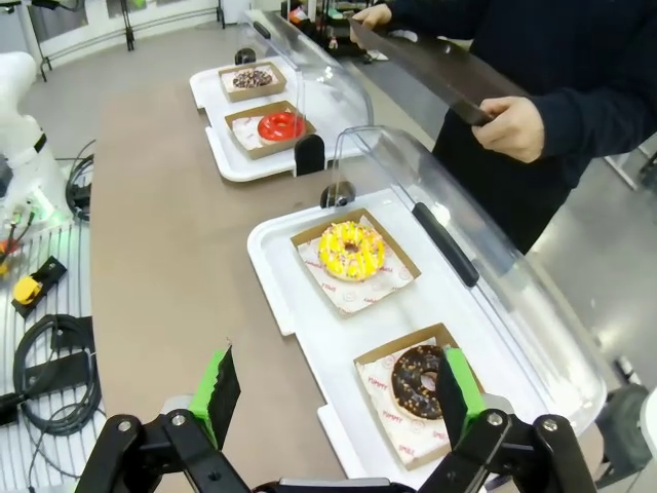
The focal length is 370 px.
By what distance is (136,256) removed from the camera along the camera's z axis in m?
0.522

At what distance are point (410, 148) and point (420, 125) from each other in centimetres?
214.8

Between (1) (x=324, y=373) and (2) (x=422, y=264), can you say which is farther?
(2) (x=422, y=264)

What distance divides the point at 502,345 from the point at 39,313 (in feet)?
2.751

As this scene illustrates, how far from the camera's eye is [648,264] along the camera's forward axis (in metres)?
1.788

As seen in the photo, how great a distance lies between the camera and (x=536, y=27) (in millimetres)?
441

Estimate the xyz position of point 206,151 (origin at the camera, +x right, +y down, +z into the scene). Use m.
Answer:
(-0.236, -0.200, 0.677)

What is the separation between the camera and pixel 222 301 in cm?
48.8

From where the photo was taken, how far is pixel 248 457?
37.0 centimetres

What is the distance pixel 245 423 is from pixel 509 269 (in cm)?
32.9

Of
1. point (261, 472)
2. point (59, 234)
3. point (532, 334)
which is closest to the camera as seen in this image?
point (532, 334)

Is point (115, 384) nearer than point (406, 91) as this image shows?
Yes

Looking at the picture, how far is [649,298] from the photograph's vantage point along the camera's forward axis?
64.37 inches

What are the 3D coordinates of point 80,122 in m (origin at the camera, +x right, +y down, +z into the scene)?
(-1.842, -0.978, 2.208)

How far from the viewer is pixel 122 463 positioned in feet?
0.243

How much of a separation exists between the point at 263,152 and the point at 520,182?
466 millimetres

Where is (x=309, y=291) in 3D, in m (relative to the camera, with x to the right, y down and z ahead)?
(-0.026, 0.049, 0.497)

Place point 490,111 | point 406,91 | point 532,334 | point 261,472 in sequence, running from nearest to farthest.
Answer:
point 532,334
point 261,472
point 490,111
point 406,91

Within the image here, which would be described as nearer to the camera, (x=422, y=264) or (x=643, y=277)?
(x=422, y=264)

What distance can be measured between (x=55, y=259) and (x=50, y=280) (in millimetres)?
56

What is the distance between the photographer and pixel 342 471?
1.200ft

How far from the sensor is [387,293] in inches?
19.71

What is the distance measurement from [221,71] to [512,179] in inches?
28.69
